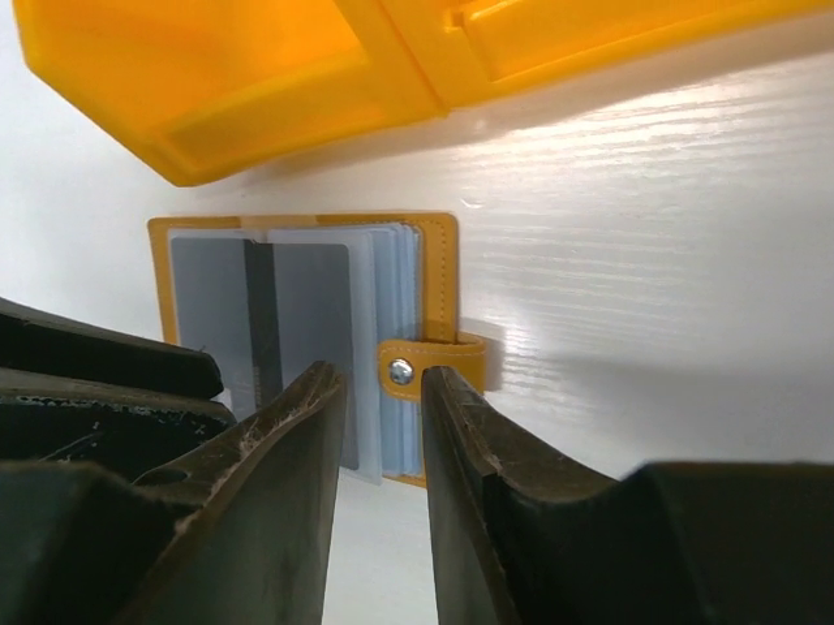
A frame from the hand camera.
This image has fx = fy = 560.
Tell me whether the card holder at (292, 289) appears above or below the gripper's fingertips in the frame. above
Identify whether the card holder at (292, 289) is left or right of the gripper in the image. left
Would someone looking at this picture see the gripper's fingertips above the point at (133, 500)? yes
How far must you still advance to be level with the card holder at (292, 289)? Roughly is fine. 0.07 meters
